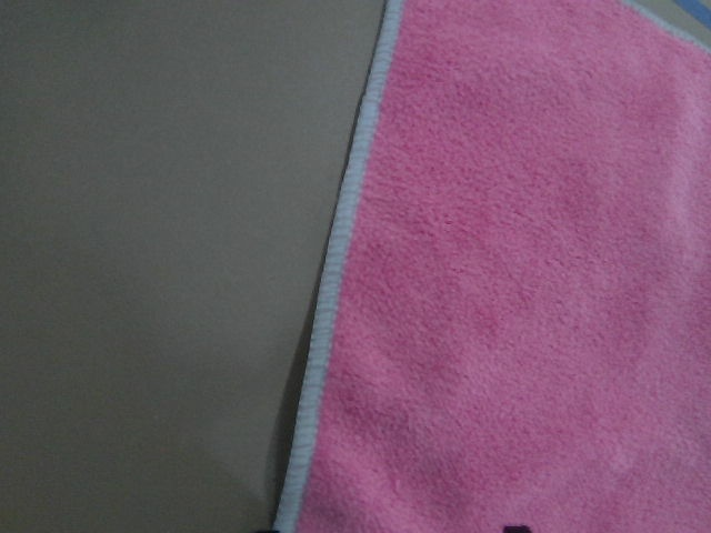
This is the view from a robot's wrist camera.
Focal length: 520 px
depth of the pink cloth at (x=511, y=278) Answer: 0.186 m
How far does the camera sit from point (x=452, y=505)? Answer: 0.169 m
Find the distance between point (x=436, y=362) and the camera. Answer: 0.171 m
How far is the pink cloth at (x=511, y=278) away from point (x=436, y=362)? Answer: 0.043 m
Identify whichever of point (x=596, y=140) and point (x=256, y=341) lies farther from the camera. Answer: Point (x=596, y=140)
